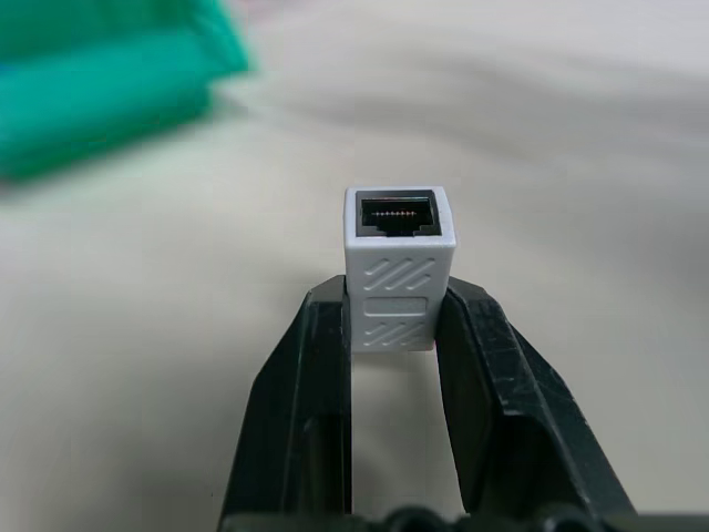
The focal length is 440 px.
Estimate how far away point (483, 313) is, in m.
0.078
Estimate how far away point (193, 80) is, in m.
0.184
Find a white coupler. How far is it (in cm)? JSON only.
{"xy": [398, 267], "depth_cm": 8.3}
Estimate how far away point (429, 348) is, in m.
0.097
